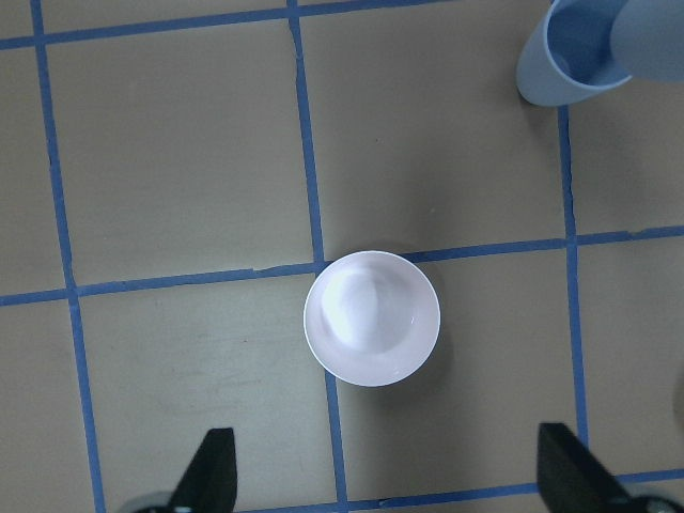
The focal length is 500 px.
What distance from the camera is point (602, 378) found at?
0.49m

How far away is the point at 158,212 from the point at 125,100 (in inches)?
4.11

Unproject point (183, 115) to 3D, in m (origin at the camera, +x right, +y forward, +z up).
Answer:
(-0.153, 0.456, 0.127)

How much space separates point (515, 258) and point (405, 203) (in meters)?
0.12

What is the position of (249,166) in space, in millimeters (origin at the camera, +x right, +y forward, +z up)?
(-93, 462, 82)

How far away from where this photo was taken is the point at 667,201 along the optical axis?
46.4cm

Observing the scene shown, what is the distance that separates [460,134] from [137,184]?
0.30 m

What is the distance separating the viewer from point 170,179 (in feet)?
1.52

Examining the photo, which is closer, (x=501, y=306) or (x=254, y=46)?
(x=254, y=46)

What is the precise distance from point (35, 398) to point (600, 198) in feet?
1.88

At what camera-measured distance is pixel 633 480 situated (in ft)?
1.62

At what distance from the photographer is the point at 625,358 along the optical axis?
483 millimetres

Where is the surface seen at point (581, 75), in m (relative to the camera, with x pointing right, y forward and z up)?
(0.204, 0.441, 0.159)

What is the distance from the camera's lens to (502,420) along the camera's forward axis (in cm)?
49.0

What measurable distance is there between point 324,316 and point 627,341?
11.55 inches

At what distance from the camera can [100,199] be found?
46.6 cm

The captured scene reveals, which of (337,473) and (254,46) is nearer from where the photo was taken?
(254,46)

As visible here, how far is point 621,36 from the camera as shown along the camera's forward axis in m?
0.35

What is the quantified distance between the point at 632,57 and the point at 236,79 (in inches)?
12.48

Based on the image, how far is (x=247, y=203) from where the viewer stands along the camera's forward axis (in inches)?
18.35

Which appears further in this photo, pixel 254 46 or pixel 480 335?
pixel 480 335
